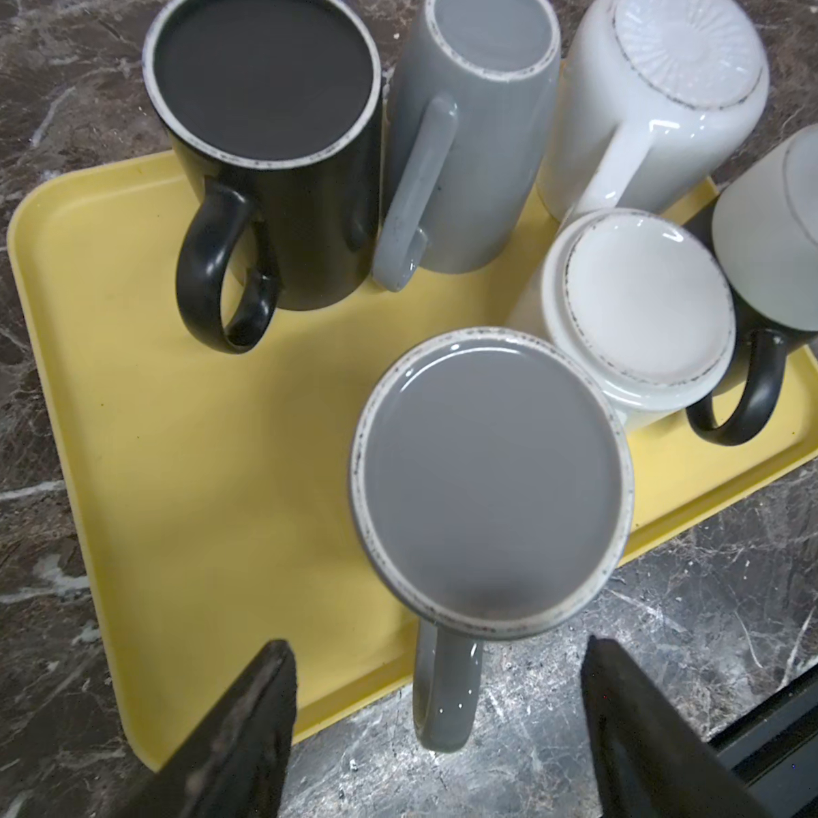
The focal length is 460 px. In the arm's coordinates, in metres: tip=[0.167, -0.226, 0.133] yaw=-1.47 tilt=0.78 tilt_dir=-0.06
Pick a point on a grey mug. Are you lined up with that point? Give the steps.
Grey mug: pixel (474, 83)
Spot straight below the gripper: (391, 613)
Offset right in the image ≈ 0.018 m
Offset up in the image ≈ 0.176 m
Image right, in the arm's axes = (cos(yaw), sin(yaw)) = (cos(-1.47), sin(-1.47)) = (0.101, -0.995)
Image up, in the arm's axes = (-sin(yaw), cos(yaw)) = (0.995, 0.101)
Move = offset right * image right + offset up * image up = 0.018 * (0.101, -0.995) + 0.176 * (0.995, 0.101) = (0.177, 0.000) m
Target = tip + move = (0.167, -0.226) + (0.177, 0.000) = (0.344, -0.226) m
Length of the move = sqrt(0.177^2 + 0.000^2) = 0.177 m
Lined up (within 0.02 m)? 0.177 >= 0.02, so no
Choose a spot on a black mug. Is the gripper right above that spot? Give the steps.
Black mug: pixel (260, 72)
Spot straight below the gripper: (391, 613)
Offset right in the image ≈ -0.057 m
Offset up in the image ≈ 0.174 m
Image right, in the arm's axes = (cos(yaw), sin(yaw)) = (cos(-1.47), sin(-1.47)) = (0.101, -0.995)
Image up, in the arm's axes = (-sin(yaw), cos(yaw)) = (0.995, 0.101)
Move = offset right * image right + offset up * image up = -0.057 * (0.101, -0.995) + 0.174 * (0.995, 0.101) = (0.167, 0.074) m
Target = tip + move = (0.167, -0.226) + (0.167, 0.074) = (0.334, -0.152) m
Length of the move = sqrt(0.167^2 + 0.074^2) = 0.183 m
Lined up (within 0.02 m)? 0.183 >= 0.02, so no
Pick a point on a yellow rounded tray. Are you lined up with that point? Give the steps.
Yellow rounded tray: pixel (201, 441)
Spot straight below the gripper: (391, 613)
Offset right in the image ≈ -0.091 m
Offset up in the image ≈ 0.073 m
Image right, in the arm's axes = (cos(yaw), sin(yaw)) = (cos(-1.47), sin(-1.47)) = (0.101, -0.995)
Image up, in the arm's axes = (-sin(yaw), cos(yaw)) = (0.995, 0.101)
Move = offset right * image right + offset up * image up = -0.091 * (0.101, -0.995) + 0.073 * (0.995, 0.101) = (0.063, 0.098) m
Target = tip + move = (0.167, -0.226) + (0.063, 0.098) = (0.230, -0.128) m
Length of the move = sqrt(0.063^2 + 0.098^2) = 0.117 m
Lined up (within 0.02 m)? 0.117 >= 0.02, so no
